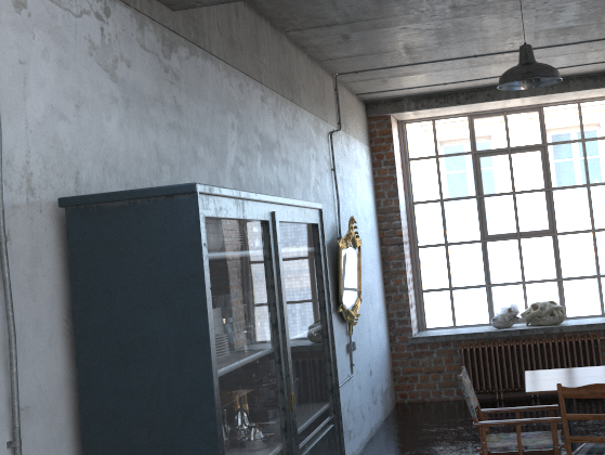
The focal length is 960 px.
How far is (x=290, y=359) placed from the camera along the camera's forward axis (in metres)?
4.86

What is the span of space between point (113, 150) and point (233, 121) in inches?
79.7

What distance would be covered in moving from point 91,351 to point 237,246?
2.68ft

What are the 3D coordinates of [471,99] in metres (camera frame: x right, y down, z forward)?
(2.15, -1.63, 12.09)

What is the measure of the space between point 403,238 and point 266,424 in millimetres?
8128

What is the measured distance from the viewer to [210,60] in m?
5.99

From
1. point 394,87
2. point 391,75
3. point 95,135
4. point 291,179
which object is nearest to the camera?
point 95,135

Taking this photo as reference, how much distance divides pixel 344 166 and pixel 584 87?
139 inches

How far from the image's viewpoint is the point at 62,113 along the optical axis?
12.9 feet

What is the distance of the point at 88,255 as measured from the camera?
147 inches

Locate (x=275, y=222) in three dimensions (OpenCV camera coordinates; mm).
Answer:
(-134, -25, 4768)

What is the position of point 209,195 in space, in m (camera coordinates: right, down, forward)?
(-0.37, -0.13, 3.83)

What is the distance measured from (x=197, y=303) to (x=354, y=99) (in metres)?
8.17

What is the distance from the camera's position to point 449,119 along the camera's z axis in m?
13.0

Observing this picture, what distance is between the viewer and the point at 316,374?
550 cm

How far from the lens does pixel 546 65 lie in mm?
7220

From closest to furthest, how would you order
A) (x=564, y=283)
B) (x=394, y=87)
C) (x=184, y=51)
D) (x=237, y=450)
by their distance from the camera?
(x=237, y=450)
(x=184, y=51)
(x=394, y=87)
(x=564, y=283)

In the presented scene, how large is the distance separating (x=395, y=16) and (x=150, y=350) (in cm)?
499

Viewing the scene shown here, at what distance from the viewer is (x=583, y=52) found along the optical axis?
33.8 ft

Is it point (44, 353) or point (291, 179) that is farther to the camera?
point (291, 179)

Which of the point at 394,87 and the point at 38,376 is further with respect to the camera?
the point at 394,87

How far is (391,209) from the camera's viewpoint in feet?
40.7

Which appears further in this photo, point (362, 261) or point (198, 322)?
point (362, 261)
